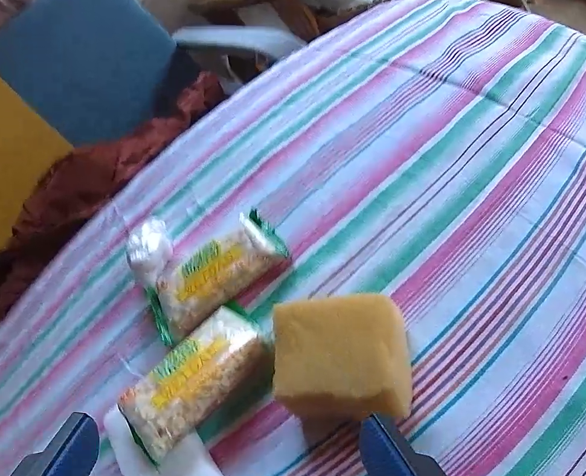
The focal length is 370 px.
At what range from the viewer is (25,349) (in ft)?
1.111

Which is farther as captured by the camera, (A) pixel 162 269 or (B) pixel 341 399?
(A) pixel 162 269

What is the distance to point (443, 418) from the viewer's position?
15.7cm

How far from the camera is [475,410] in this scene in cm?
15.3

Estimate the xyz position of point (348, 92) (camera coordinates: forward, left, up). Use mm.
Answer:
(358, -61, 149)

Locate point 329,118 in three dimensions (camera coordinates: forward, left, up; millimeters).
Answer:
(343, -37, 115)

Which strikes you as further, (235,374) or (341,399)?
(235,374)

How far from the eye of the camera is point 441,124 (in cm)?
28.4

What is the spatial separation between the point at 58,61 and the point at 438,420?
99.7 centimetres

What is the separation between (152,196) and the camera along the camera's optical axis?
0.391 metres

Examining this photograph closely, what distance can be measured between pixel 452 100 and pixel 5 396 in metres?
0.564

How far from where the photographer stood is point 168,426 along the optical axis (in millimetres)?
176

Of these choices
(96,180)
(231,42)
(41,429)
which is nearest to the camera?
(41,429)

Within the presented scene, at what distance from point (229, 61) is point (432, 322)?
122.0 cm

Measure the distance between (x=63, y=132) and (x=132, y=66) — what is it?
0.779 ft

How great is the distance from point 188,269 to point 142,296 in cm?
6.9

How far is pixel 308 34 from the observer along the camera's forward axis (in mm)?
815

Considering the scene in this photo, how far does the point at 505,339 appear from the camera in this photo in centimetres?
16.9

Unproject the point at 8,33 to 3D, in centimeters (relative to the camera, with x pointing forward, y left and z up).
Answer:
(63.2, 66.2, 57.6)

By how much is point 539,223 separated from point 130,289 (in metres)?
0.334

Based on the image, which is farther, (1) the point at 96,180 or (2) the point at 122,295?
(1) the point at 96,180

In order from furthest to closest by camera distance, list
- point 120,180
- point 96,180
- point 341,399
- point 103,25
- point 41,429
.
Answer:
point 103,25 → point 96,180 → point 120,180 → point 41,429 → point 341,399

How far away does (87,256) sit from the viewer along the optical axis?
38.6cm
